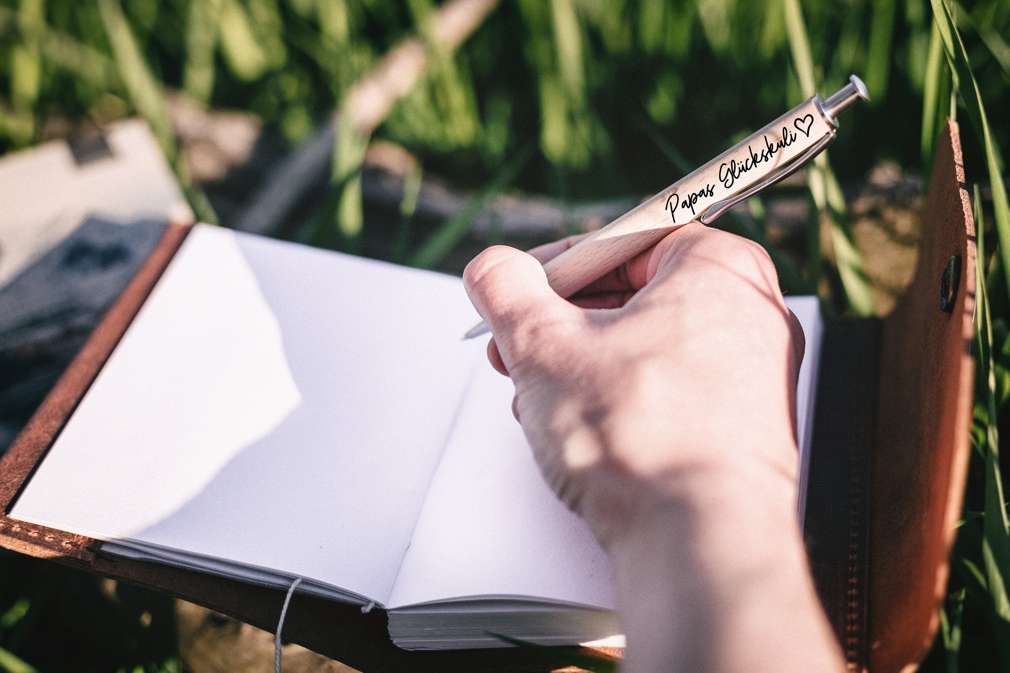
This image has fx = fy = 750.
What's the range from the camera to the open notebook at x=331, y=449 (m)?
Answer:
Around 0.227 m.
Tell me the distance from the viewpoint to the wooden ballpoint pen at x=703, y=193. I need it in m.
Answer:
It's 0.211 m away.
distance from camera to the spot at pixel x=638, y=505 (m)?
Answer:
It's roughly 0.170 m from the lens.
